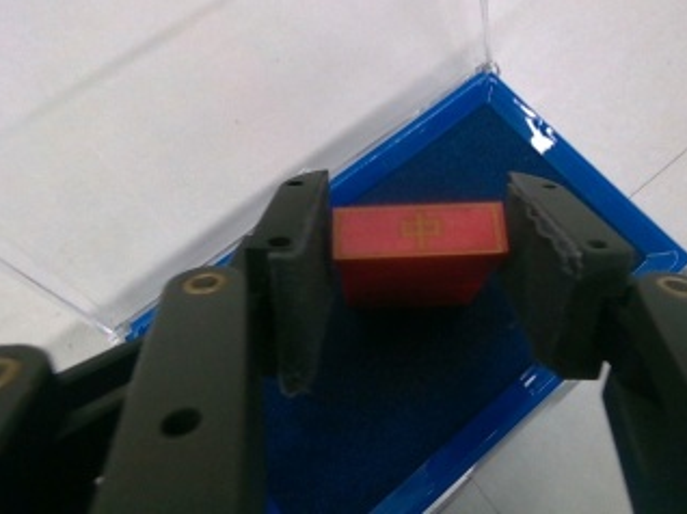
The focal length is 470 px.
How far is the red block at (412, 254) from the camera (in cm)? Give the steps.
True size ≈ 3.6 cm
Endpoints: (333, 257), (506, 251)
Size in the image = √((506 − 333)² + (257 − 251)²) = 173 px
Distance = focal length × true size / size in the image = 470 × 3.6 / 173 = 9.8 cm
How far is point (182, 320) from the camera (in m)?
0.065
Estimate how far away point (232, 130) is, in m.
0.161
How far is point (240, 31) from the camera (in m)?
0.174
